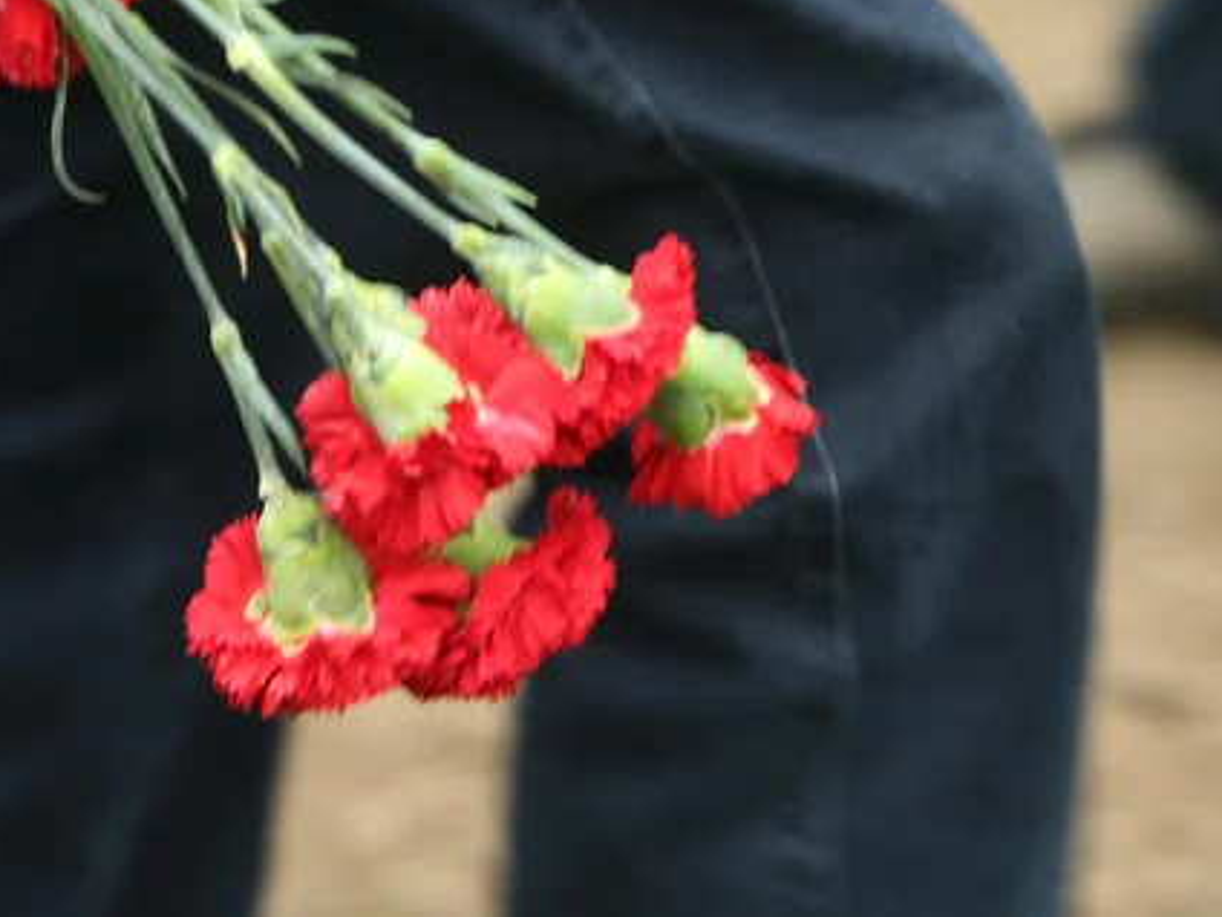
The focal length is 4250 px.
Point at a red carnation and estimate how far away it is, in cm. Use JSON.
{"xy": [324, 641], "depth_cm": 98.4}
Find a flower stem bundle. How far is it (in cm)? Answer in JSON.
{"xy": [393, 359], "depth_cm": 96.3}
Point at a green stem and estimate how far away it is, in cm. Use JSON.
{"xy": [134, 64], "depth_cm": 102.7}
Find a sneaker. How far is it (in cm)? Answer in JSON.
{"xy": [1206, 260], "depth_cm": 209.7}
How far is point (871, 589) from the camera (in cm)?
116.0
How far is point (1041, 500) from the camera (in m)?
1.172
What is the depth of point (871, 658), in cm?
116.8
